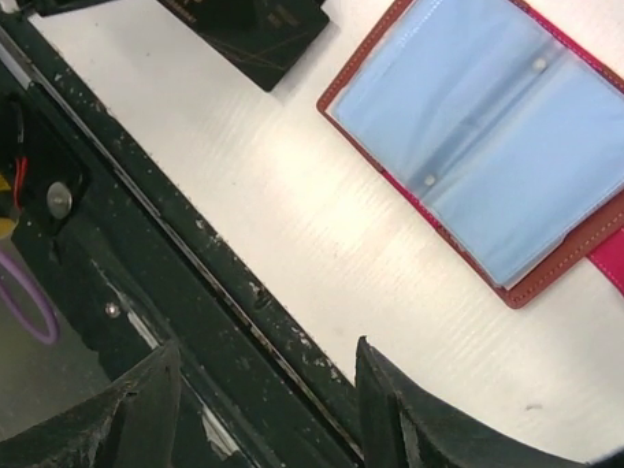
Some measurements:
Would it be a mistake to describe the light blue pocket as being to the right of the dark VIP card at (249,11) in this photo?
no
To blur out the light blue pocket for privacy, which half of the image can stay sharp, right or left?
left
